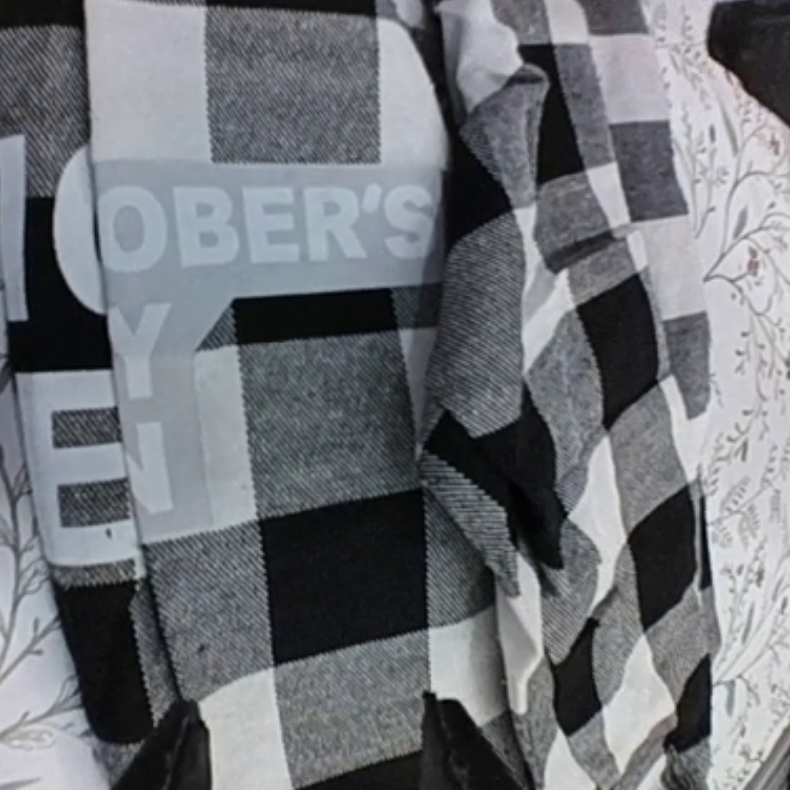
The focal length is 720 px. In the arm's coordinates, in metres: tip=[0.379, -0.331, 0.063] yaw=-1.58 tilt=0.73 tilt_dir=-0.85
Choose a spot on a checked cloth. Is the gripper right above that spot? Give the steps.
Checked cloth: pixel (360, 333)
Going straight down, the gripper lands at: (189, 636)
Error right in the picture ~ 0.038 m
Error up in the picture ~ 0.059 m
Picture right, in the arm's axes = (cos(yaw), sin(yaw)) = (cos(-1.58), sin(-1.58)) = (-0.009, -1.000)
Picture up, in the arm's axes = (-sin(yaw), cos(yaw)) = (1.000, -0.009)
Move = error right * picture right + error up * picture up = 0.038 * (-0.009, -1.000) + 0.059 * (1.000, -0.009) = (0.059, -0.039) m
Target = tip + move = (0.379, -0.331) + (0.059, -0.039) = (0.438, -0.370) m
Distance to move = sqrt(0.059**2 + (-0.039)**2) = 0.071 m
Lined up (within 0.02 m)? 0.071 >= 0.02, so no
